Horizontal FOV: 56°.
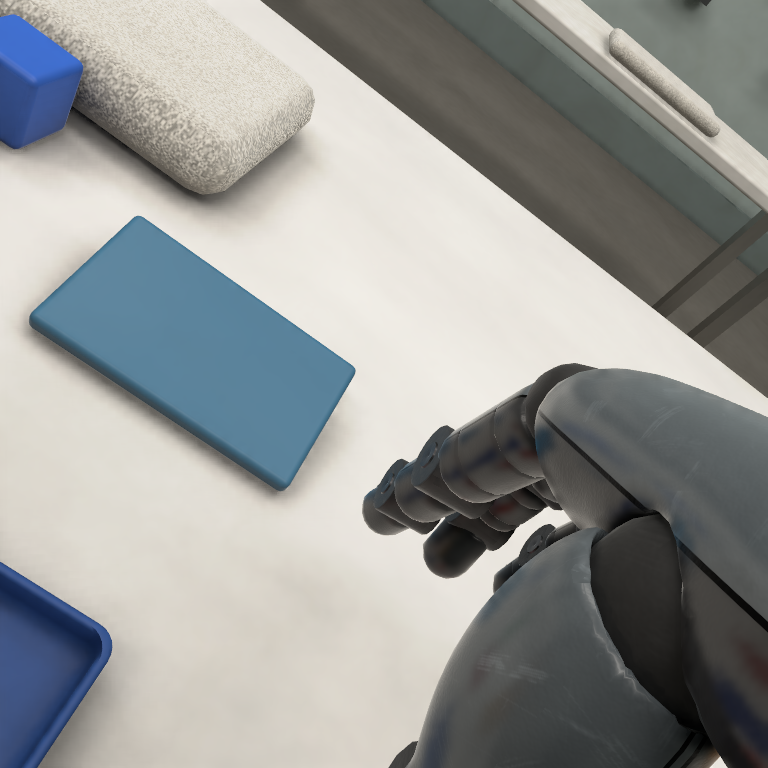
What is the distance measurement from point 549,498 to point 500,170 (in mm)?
3528

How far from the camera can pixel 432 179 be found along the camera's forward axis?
0.74 meters

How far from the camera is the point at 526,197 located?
3467 millimetres

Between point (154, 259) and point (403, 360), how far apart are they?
0.19 m

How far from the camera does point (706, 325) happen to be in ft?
8.81

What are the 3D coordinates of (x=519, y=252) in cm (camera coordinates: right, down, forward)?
(14.1, -13.7, 74.5)

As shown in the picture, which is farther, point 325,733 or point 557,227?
point 557,227

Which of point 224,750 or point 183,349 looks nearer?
point 224,750

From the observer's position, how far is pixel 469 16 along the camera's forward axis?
4702mm

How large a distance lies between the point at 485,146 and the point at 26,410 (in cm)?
356.0

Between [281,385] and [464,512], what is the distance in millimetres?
224

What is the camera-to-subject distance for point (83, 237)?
407 mm

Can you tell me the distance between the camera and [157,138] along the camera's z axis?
0.46 meters

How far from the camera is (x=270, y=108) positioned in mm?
526

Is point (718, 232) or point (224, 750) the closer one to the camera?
point (224, 750)

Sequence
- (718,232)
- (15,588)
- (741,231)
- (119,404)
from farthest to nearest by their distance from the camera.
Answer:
(718,232), (741,231), (119,404), (15,588)

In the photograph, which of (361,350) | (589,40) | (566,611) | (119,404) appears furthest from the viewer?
(589,40)

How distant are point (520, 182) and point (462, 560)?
3.57m

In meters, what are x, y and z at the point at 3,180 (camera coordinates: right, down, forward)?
(-0.213, -0.114, 0.400)

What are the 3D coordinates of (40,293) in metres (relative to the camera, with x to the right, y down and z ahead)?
(-0.175, -0.046, 0.365)

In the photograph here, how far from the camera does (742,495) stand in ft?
0.25

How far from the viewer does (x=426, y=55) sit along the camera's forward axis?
4.01 meters

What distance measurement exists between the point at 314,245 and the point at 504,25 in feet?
15.71
